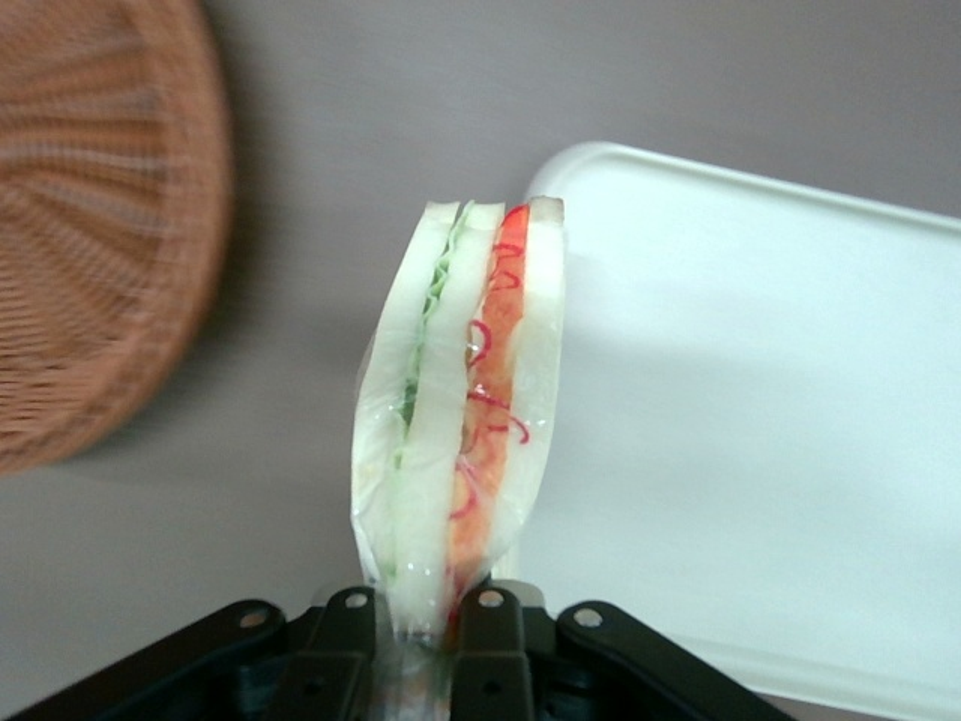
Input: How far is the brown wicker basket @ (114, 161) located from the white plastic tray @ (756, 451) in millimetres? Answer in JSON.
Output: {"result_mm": 340}
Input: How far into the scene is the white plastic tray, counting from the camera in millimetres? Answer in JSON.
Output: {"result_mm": 302}
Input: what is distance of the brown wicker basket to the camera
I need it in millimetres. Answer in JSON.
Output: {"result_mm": 262}
